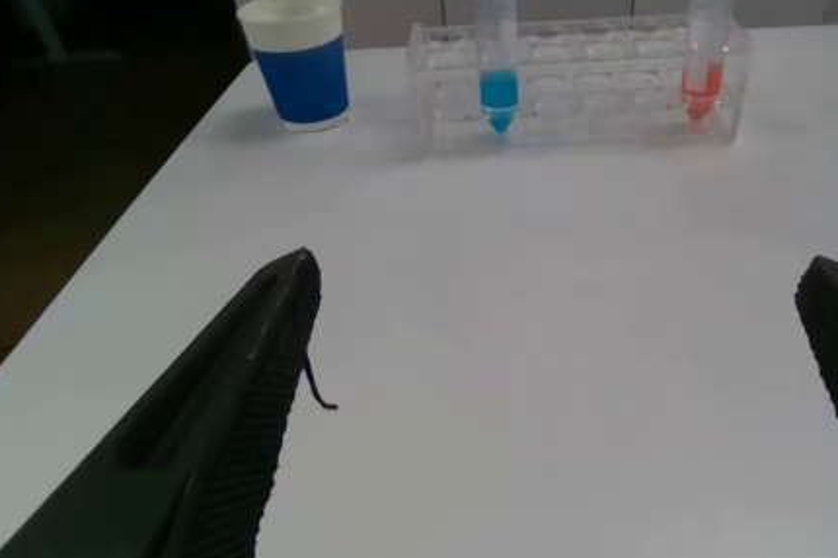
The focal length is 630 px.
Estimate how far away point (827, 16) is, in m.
1.06
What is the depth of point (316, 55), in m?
0.47
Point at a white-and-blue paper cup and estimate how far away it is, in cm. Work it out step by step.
Pixel: (291, 22)
Edges: (260, 64), (343, 57)
Span in pixels = √((343 − 260)² + (64 − 57)²) = 83 px
Real span ≈ 6.3 cm
Depth = focal length × real span / span in pixels = 630 × 6.3 / 83 = 47.8 cm
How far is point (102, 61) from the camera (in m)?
2.84
